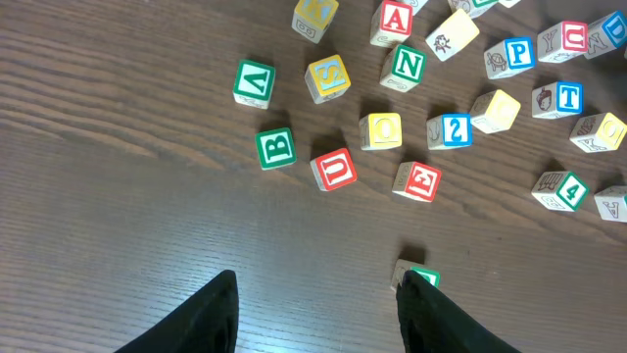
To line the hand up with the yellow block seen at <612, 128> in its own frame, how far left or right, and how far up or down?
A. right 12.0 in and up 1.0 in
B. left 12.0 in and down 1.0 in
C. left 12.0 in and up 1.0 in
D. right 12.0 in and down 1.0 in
D
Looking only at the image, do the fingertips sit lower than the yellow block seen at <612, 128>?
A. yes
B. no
A
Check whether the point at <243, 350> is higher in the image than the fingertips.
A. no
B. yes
A
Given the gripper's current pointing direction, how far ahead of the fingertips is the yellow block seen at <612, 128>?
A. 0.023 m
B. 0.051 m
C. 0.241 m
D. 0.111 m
C
